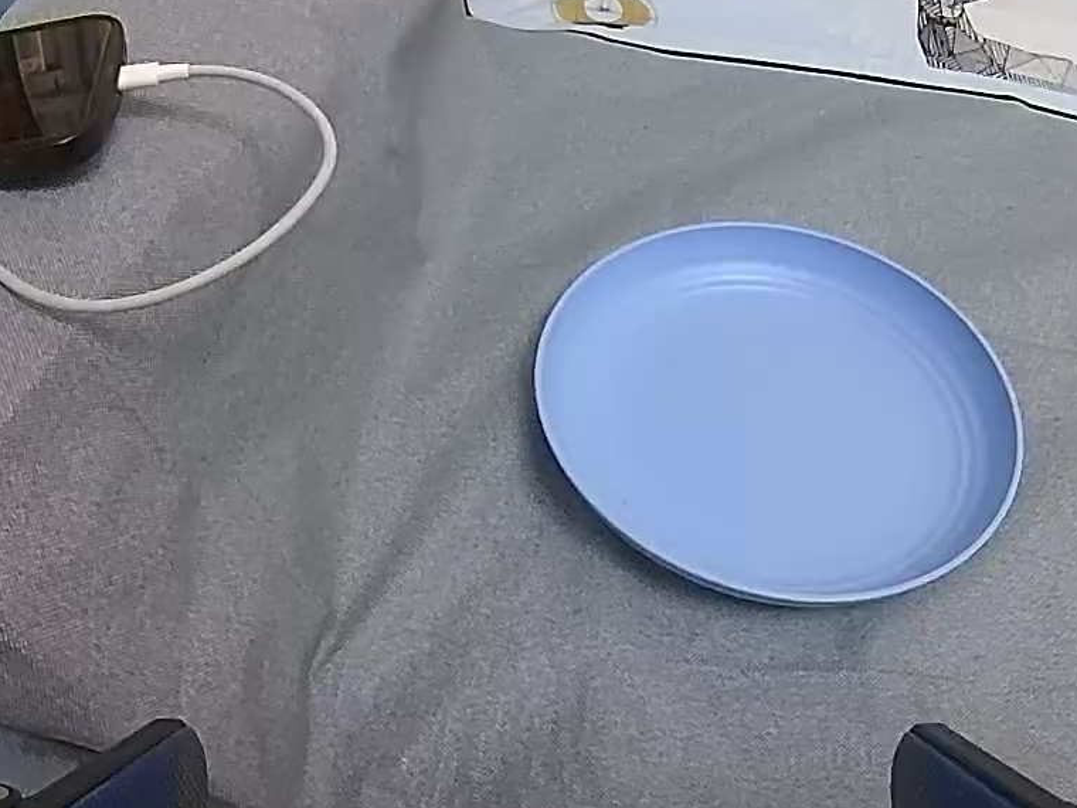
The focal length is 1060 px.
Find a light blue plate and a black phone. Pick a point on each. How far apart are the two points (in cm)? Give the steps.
Light blue plate: pixel (764, 403), depth ≈ 42.6 cm
Black phone: pixel (7, 108), depth ≈ 27.4 cm
Difference across the image ≈ 26.3 cm
Depth difference = 42.6 − 27.4 = 15.2 cm
Straight-line distance = √(difference across the image² + depth difference²) = √(26.3² + 15.2²) = 30.4 cm
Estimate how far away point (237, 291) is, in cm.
33.2
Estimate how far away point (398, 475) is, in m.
0.402
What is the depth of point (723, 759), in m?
0.339
